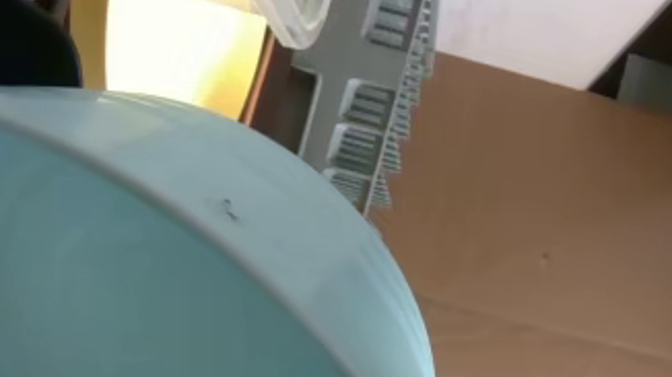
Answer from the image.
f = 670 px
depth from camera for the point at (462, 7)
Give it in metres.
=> 0.943
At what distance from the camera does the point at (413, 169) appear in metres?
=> 1.123
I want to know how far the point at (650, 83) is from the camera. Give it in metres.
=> 1.092
